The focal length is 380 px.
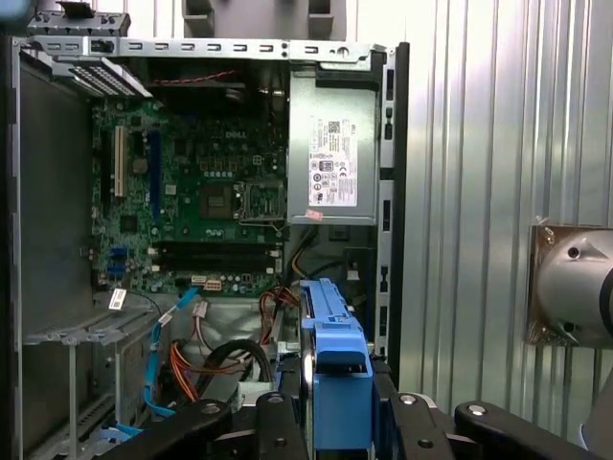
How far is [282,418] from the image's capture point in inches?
3.88

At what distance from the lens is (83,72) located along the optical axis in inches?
15.17

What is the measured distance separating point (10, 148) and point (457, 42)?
51.0cm

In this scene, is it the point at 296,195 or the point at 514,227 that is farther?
the point at 514,227

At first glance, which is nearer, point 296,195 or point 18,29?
point 296,195

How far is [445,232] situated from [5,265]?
47.6 centimetres

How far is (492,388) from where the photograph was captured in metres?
0.506

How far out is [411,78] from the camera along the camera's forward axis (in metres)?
0.488

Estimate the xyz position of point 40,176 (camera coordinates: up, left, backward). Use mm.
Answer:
(58, 267, -377)

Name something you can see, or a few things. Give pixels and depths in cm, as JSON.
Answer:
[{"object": "blue rails", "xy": [336, 360], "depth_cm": 13.6}]

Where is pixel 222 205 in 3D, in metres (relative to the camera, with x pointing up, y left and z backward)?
(0.036, 0.105, -0.475)

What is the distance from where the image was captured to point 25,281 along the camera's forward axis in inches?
13.58

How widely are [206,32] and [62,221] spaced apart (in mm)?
283

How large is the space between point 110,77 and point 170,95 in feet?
0.334

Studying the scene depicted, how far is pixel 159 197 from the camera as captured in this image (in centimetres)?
47.3

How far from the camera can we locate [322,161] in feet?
1.098

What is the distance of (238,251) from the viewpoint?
1.552 ft
